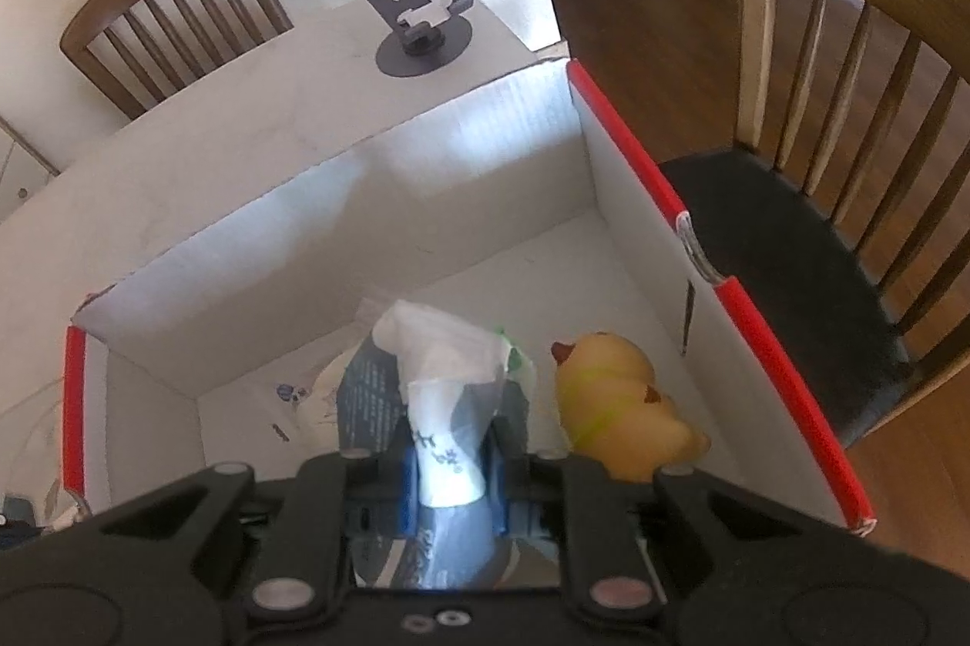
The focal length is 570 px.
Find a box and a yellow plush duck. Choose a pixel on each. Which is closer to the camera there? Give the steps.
Box: at (512, 209), depth ≈ 29.1 cm
Yellow plush duck: at (615, 413), depth ≈ 21.2 cm
Comparison: 21.2 < 29.1
Closer to the camera: yellow plush duck
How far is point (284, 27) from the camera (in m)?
1.059
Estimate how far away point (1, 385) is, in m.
0.429
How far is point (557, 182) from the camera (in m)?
0.284
